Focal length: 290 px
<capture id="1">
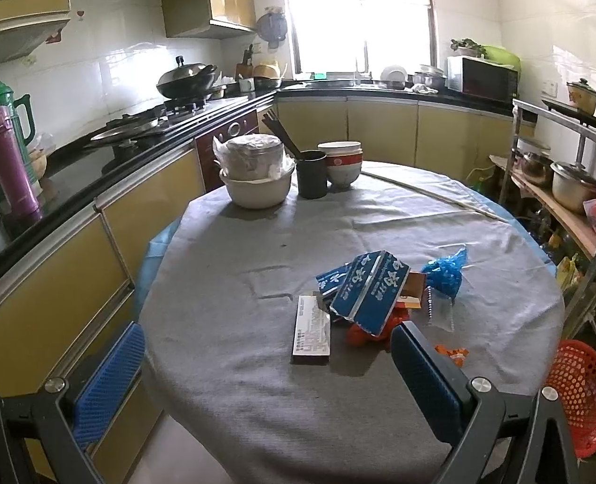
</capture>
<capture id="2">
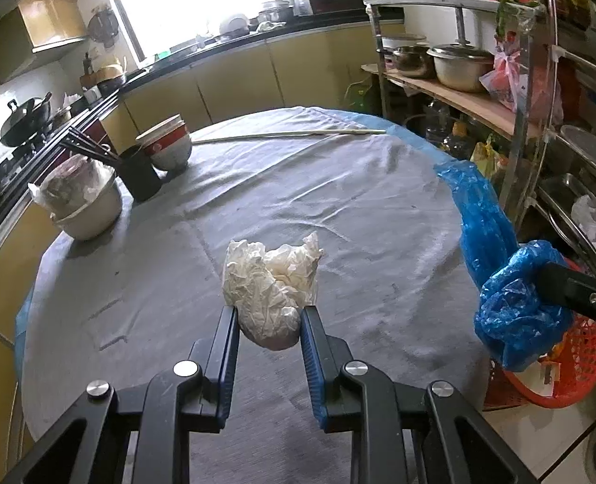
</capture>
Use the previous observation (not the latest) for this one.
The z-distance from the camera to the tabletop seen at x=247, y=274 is 19.1in.
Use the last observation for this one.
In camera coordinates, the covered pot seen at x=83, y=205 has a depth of 17.1in.
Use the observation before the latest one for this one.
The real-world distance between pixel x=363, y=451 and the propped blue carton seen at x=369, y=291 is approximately 7.0in.
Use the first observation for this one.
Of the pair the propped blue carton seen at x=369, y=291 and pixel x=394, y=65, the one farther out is pixel x=394, y=65.
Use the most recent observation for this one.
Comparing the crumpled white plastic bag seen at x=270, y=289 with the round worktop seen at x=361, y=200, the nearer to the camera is the crumpled white plastic bag.
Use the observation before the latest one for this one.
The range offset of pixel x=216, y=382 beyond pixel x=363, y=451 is 2.9in.
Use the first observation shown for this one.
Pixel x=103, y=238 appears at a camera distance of 20.7in.
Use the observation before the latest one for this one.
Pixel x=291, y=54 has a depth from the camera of 74.3in.
